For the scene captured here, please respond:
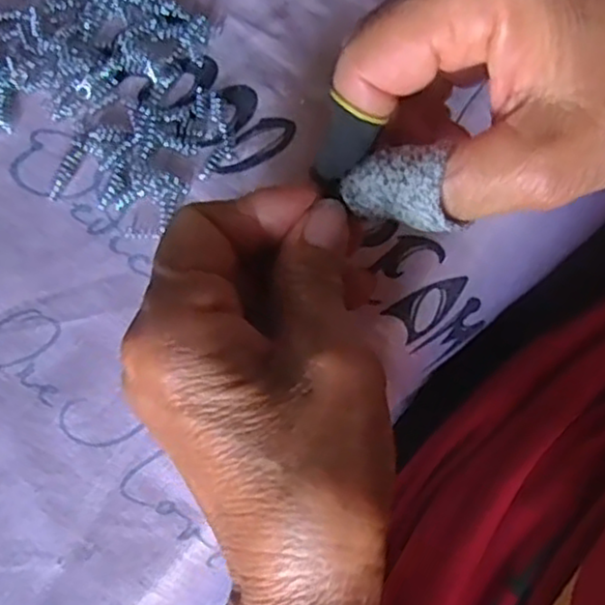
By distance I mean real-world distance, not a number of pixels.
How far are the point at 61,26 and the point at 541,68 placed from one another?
0.630 feet

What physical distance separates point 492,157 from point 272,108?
0.112 meters

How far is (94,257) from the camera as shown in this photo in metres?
0.274

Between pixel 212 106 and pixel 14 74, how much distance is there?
79mm

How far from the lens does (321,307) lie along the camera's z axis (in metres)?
0.205

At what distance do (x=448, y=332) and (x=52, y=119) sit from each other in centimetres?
17.6

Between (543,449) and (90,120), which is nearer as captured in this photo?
(543,449)

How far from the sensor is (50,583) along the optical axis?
243mm

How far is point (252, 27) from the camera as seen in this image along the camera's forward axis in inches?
11.66

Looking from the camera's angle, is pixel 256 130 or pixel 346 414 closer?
pixel 346 414

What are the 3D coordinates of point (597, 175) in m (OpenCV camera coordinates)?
(0.082, -0.035, 0.204)

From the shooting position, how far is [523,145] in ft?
0.658

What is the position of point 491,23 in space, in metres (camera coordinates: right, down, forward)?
(0.049, -0.072, 0.191)

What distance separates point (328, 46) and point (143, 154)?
0.283 ft

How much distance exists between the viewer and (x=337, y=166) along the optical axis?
0.740 ft

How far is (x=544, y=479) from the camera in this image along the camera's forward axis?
0.769ft

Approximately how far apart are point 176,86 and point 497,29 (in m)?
0.141

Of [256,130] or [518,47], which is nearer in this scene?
[518,47]

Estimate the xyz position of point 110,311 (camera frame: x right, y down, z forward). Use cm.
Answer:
(-7.1, 0.4, 26.8)

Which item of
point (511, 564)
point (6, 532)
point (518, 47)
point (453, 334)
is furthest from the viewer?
point (453, 334)

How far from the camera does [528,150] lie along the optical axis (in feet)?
0.656

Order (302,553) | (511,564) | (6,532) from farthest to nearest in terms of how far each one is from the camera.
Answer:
(6,532)
(511,564)
(302,553)

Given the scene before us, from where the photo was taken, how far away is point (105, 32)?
29.3 centimetres
